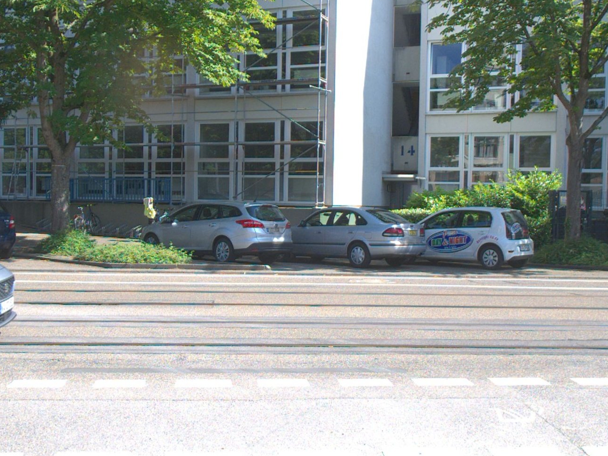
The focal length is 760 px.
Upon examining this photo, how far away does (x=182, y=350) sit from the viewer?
7.70 m

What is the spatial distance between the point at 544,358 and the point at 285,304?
437cm

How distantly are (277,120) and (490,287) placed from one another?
14.5 metres

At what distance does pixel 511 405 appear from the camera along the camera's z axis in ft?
19.8

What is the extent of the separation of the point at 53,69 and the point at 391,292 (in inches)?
453

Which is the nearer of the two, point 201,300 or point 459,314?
point 459,314

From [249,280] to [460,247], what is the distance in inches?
259

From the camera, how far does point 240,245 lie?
1769 centimetres

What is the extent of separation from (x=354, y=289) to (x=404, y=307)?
215 centimetres

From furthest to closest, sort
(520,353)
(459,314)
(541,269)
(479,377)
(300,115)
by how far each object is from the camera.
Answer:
(300,115)
(541,269)
(459,314)
(520,353)
(479,377)

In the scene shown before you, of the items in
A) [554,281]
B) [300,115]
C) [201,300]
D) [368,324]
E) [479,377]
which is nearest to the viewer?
[479,377]

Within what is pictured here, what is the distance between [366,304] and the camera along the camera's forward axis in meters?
11.4

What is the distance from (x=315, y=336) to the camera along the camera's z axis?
8664 millimetres

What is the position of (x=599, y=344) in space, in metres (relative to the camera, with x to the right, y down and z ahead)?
(3.30, 1.24, 8.61)

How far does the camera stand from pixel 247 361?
7363mm

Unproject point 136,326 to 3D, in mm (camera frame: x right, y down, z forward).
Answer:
(-2010, 1123, 9003)

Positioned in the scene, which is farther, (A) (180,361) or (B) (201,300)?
(B) (201,300)

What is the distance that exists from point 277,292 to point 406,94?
25.5 metres

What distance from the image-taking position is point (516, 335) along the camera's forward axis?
9002 mm

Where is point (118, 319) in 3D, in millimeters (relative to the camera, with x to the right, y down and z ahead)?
(-2316, 1090, 9395)

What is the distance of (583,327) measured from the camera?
383 inches

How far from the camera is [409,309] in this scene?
10.9m

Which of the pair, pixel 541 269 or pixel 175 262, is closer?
pixel 175 262
